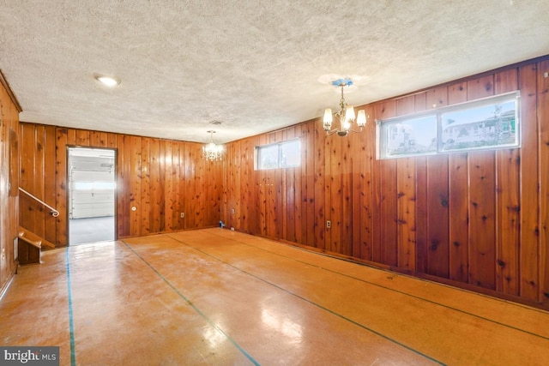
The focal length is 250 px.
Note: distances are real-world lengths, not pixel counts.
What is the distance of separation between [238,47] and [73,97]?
2807 mm

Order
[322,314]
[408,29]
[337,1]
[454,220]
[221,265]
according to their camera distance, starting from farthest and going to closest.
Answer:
[221,265]
[454,220]
[322,314]
[408,29]
[337,1]

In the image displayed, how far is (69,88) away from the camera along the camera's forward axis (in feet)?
10.4

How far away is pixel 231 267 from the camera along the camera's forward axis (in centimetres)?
374

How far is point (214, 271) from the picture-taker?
359 centimetres

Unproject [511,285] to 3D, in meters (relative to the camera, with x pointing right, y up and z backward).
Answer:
(2.55, -1.10, -2.64)

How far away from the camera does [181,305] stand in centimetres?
257

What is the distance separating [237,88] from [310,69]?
1038 millimetres

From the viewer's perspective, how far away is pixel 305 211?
16.3 ft

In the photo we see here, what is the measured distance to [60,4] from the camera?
5.56 feet

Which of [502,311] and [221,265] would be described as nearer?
[502,311]

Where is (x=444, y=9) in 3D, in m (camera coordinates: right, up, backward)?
(1.22, 1.25, -1.77)

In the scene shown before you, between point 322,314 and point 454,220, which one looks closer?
point 322,314

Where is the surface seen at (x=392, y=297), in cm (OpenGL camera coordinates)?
(132, -129, -275)

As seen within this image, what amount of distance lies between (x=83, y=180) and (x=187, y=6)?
11169 mm

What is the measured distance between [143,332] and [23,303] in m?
1.66

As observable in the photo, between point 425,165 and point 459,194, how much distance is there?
52cm

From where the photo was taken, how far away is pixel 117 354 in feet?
6.01

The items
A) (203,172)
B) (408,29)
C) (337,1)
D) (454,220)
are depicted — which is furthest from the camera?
(203,172)

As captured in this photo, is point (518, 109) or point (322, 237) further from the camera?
point (322, 237)

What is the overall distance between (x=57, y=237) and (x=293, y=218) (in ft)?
16.1

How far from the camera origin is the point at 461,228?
118 inches

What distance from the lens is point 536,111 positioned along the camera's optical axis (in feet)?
8.25
